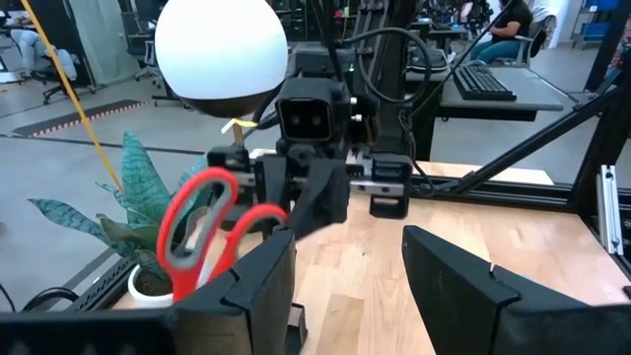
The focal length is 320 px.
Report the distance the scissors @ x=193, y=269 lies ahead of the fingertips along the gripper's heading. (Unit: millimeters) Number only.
75
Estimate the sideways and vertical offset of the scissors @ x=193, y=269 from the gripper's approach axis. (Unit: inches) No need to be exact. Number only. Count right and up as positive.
-4, -3
